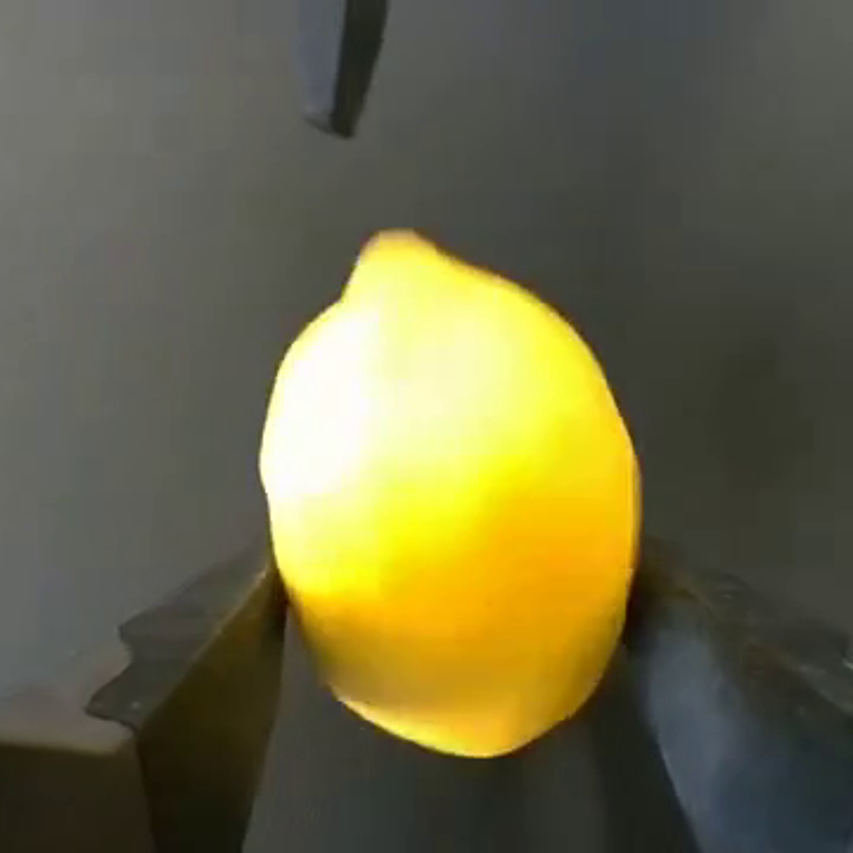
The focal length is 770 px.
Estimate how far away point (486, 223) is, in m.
0.159
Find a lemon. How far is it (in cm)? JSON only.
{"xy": [451, 460], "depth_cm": 7.6}
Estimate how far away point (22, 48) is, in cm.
20.2
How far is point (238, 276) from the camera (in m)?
0.160
